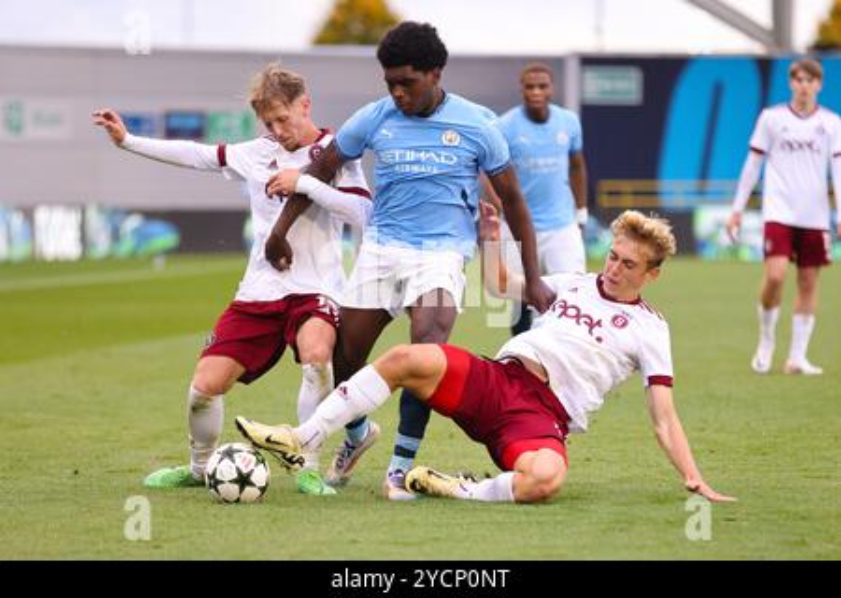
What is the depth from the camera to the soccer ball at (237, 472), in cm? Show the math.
Opposite edges: (205, 472), (270, 472)
Actual size parallel to the image plane ~ 30.0 cm
Apparent size = 270 - 205 = 65 px
Focal length ~ 3950 px
Depth = focal length * actual size / apparent size = 3950 * 30.0 / 65 = 1823.1 cm
